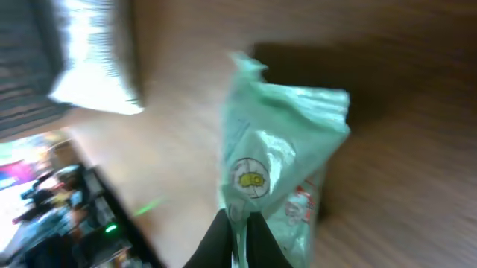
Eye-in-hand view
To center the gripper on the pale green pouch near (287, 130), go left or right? right
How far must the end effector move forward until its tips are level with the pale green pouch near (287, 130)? 2 centimeters
